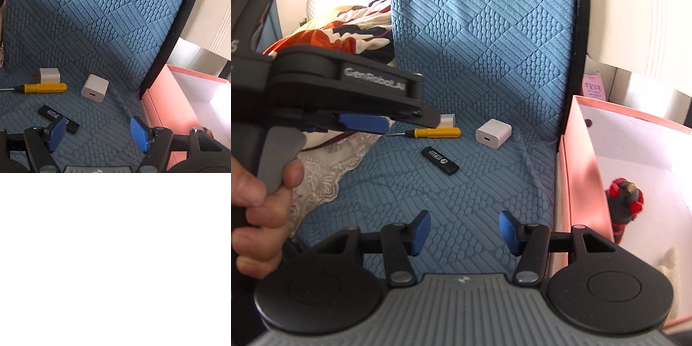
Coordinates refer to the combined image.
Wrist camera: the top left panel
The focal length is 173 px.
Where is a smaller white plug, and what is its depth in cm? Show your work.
Position in the image: (48, 75)
Edge pixels: (40, 76), (60, 75)
Size in pixels = sqrt((60 - 40)^2 + (76 - 75)^2) = 20 px
Real size: about 4.4 cm
Distance = focal length * real size / size in pixels = 173 * 4.4 / 20 = 38.1 cm
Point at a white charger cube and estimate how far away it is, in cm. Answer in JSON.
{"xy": [95, 88], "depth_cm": 38.0}
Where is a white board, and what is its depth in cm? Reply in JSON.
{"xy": [228, 5], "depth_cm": 33.2}
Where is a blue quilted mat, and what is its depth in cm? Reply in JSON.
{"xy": [90, 12], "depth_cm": 33.1}
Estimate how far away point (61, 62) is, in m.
0.40
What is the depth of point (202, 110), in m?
0.46
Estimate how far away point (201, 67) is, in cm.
73.2
